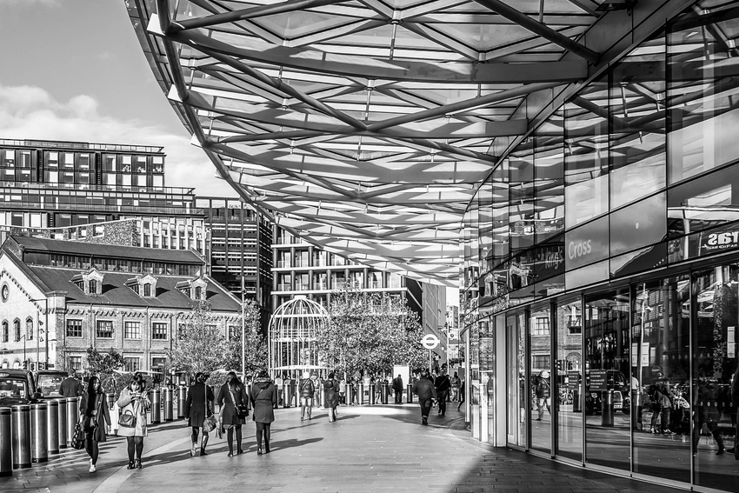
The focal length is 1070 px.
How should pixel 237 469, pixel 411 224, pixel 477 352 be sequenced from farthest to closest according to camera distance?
pixel 411 224 → pixel 477 352 → pixel 237 469

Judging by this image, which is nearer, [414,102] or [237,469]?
[237,469]

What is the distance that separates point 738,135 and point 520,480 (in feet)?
18.5

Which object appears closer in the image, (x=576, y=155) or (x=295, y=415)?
(x=576, y=155)

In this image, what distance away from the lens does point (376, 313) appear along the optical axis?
73.2 m

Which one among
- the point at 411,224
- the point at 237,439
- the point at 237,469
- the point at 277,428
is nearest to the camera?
the point at 237,469

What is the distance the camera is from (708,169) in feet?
42.8

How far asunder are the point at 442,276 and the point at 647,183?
135ft

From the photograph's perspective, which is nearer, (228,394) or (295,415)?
(228,394)

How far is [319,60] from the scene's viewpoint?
1810 centimetres

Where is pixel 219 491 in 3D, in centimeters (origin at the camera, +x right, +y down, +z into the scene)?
(-189, 310, 1330)

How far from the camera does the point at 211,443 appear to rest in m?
23.3

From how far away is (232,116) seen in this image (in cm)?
2241

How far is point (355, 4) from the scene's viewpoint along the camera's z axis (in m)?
16.6

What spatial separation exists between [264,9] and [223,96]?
7377 mm

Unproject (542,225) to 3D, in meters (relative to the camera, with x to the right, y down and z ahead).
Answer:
(3.11, -0.37, 19.84)

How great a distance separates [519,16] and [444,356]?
59.3 m

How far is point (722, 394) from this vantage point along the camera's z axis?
12876mm

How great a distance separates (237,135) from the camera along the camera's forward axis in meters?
24.7

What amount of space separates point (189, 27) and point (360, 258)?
3560 cm

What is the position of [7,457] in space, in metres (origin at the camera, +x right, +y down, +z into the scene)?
(-5.31, 3.10, 15.20)

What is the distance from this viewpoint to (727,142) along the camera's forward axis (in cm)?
1264

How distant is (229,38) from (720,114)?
8.43 m
